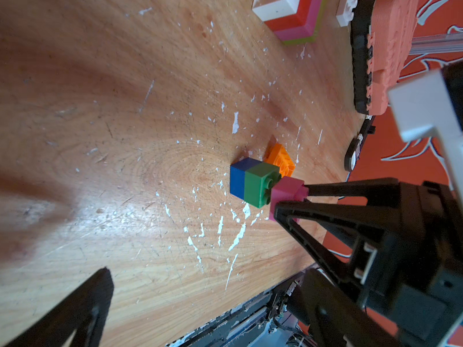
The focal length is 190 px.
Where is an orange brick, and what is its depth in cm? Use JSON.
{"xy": [279, 158], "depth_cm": 24.5}
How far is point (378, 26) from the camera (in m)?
0.300
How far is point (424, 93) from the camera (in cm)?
10.2
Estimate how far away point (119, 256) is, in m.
0.140
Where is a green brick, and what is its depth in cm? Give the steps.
Position in the image: (264, 175)
Edges: (250, 203), (268, 163)
Span in the image = √((268 - 250)² + (203 - 163)²) = 44 px
Real span ≈ 4.2 cm
Depth = focal length × real span / span in the image = 190 × 4.2 / 44 = 18.1 cm
